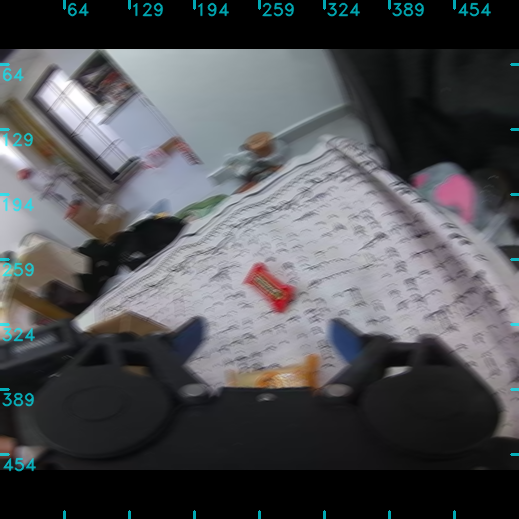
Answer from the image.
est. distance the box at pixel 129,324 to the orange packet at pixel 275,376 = 198 mm
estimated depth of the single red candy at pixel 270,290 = 291 mm
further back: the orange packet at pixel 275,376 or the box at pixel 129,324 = The box
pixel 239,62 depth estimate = 869 mm
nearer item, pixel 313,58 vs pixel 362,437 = Pixel 362,437
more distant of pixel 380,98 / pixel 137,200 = Pixel 137,200
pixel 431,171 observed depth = 219 mm
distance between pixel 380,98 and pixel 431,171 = 103 mm
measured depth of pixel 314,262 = 281 mm
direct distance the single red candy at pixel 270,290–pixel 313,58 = 1283 mm
